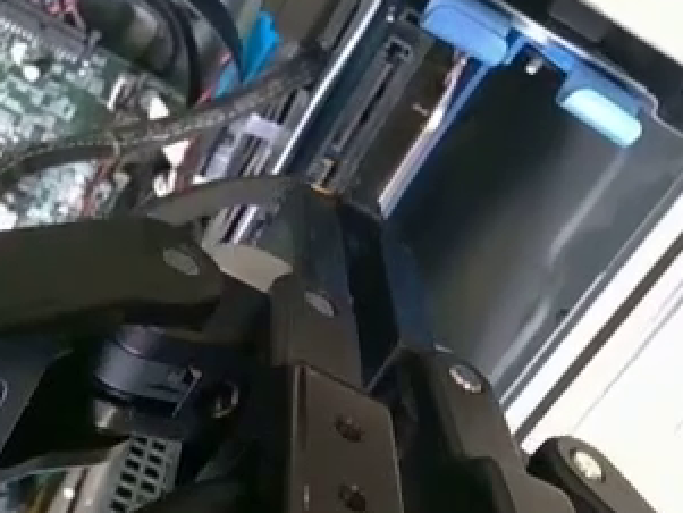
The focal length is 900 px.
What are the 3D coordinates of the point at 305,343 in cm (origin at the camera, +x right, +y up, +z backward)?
(-0.5, -1.1, -11.4)

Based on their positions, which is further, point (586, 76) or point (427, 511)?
point (586, 76)

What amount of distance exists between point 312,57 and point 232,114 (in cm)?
2.2

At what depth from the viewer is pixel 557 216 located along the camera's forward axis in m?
0.228

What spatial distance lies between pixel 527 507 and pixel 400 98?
0.105 metres

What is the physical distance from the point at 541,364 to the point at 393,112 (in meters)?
0.063

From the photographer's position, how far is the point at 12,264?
0.307 ft

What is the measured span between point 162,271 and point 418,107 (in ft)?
0.297

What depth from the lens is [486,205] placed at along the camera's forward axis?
0.271m

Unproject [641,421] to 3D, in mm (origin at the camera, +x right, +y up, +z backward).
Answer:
(130, -72, -392)

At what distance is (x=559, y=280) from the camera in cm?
21.1

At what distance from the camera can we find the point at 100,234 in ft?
0.350

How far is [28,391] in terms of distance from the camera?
9.5 cm

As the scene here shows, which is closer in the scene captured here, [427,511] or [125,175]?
[427,511]

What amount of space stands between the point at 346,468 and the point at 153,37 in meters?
0.251

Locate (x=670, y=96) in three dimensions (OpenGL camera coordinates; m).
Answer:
(0.063, 0.031, -0.176)

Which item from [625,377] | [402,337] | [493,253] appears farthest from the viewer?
[625,377]

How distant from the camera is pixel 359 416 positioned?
0.097 metres

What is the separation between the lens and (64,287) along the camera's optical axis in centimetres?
9.5

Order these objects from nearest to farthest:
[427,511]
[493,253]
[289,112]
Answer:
[427,511] → [289,112] → [493,253]

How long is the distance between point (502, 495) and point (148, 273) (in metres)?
0.047

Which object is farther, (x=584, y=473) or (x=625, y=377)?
(x=625, y=377)

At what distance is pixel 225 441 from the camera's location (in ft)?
0.359
